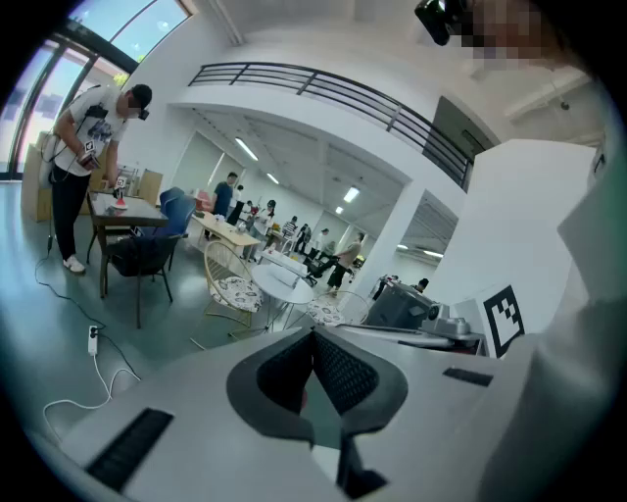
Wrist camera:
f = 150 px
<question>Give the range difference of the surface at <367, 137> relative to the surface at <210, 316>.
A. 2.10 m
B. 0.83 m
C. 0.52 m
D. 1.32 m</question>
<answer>C</answer>
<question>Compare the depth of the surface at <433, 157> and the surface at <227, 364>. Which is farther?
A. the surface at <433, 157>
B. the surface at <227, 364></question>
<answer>A</answer>
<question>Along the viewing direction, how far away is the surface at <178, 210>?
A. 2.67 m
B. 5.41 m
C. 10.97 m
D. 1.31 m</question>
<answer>D</answer>
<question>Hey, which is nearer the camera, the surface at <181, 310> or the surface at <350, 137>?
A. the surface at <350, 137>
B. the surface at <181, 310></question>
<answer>B</answer>
